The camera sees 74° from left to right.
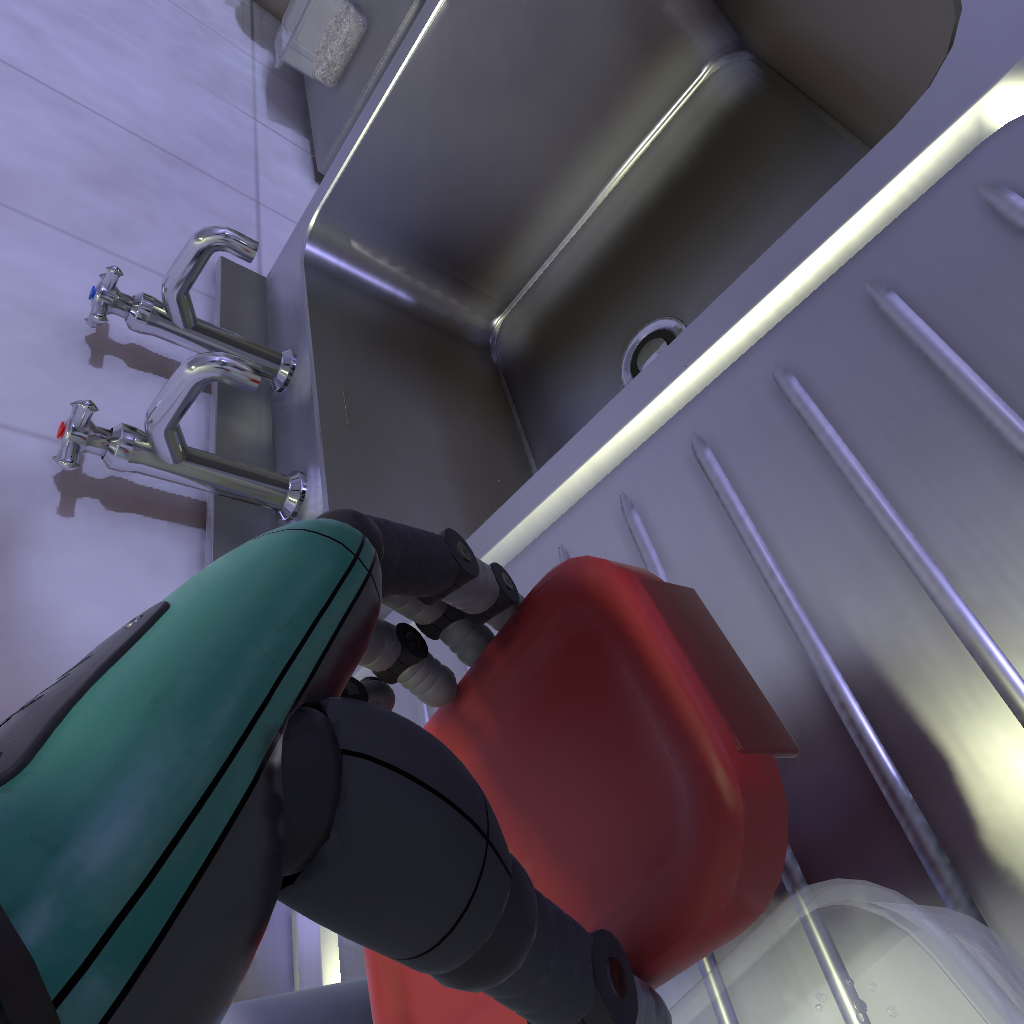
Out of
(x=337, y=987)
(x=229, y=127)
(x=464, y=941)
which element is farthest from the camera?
(x=229, y=127)

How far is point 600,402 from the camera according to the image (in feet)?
2.521

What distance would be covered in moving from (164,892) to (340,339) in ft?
2.397

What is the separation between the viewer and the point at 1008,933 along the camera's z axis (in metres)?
0.185

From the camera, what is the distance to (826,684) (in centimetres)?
23.4

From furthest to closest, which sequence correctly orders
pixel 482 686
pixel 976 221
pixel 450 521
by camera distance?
pixel 450 521 > pixel 976 221 > pixel 482 686

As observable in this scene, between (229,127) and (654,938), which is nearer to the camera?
(654,938)

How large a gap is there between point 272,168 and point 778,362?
1.118 m

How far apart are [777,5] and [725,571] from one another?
47.3cm

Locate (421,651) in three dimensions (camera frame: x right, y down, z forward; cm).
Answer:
(-2.8, 4.4, 21.3)

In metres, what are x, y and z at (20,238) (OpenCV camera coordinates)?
(-0.487, -0.271, 0.675)

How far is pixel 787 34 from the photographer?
54.5 centimetres

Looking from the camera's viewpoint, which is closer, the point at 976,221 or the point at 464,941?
the point at 464,941

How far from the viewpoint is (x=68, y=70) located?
91.7 cm

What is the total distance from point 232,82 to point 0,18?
16.42 inches

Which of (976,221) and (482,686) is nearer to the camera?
(482,686)

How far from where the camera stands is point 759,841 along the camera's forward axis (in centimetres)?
13.5

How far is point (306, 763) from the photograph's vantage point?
0.090 metres

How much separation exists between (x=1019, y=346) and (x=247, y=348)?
2.133 feet

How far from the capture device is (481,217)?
85.1 cm

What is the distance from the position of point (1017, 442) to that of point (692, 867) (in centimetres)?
16.8

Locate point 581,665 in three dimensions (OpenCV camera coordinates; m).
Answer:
(0.019, 0.041, 0.182)

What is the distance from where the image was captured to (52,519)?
0.520 m
